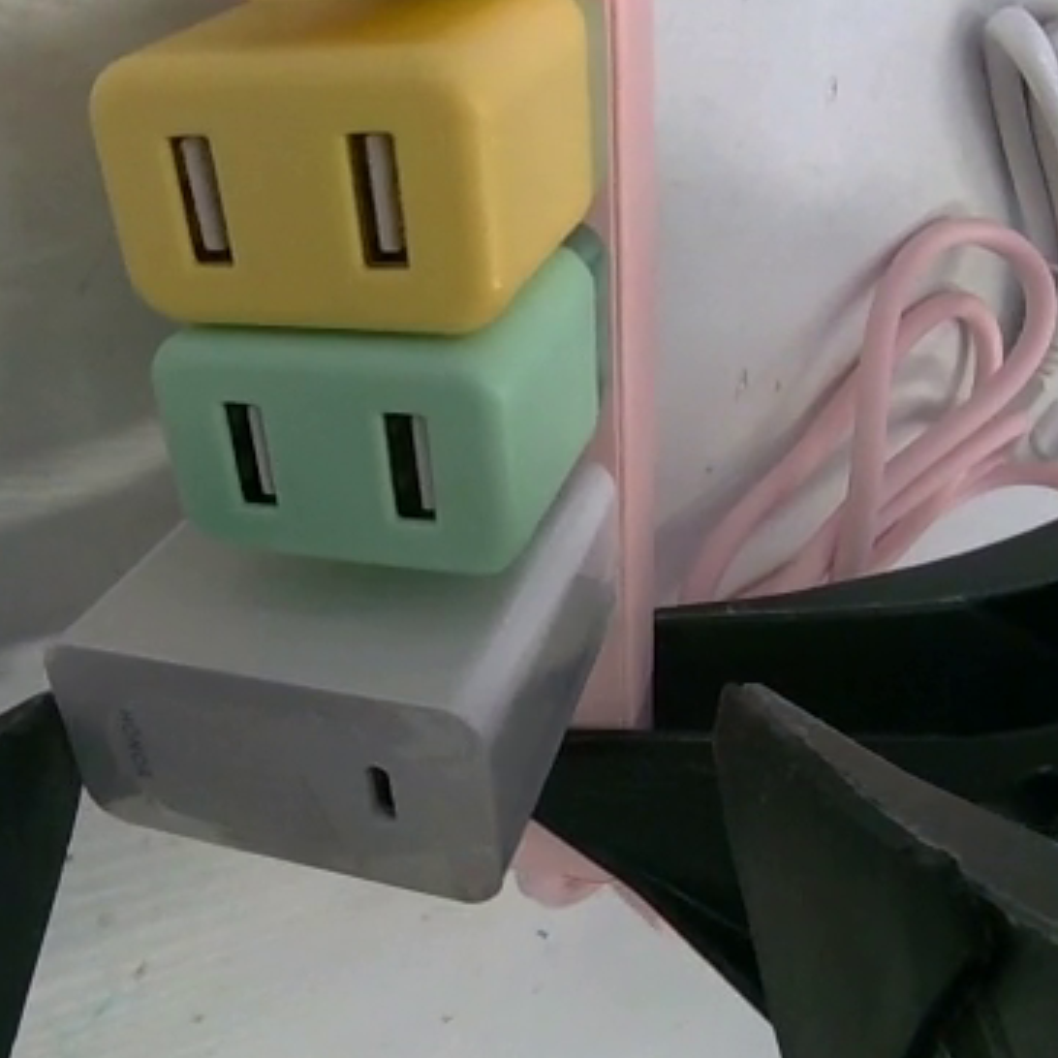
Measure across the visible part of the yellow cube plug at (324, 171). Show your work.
Real size ≈ 4.9 cm
Edge pixels: (110, 196), (595, 141)
Apparent size = √((595 - 110)² + (196 - 141)²) = 488 px
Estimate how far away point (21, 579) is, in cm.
15.6
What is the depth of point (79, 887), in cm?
18.1
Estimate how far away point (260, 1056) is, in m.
0.224
